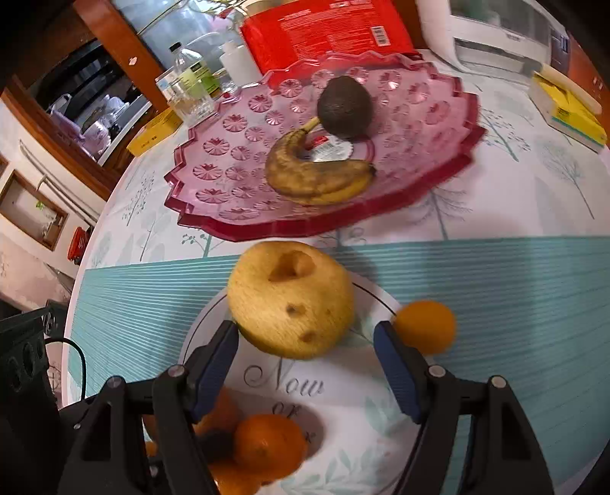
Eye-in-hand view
[INFO] the pear located at (292, 299) to the plate located at (343, 419) dist: 0.088 metres
[INFO] camera-to-point (295, 111) distance: 0.240 metres
[INFO] point (159, 286)/the pear located at (292, 299) farther from lens: point (159, 286)
[INFO] depth gap point (424, 100) vs point (300, 356): 0.050 metres
[INFO] nearest pick (point (428, 81), the plate located at (343, 419)): the plate located at (343, 419)
[INFO] point (381, 423) depth estimate: 0.112 metres
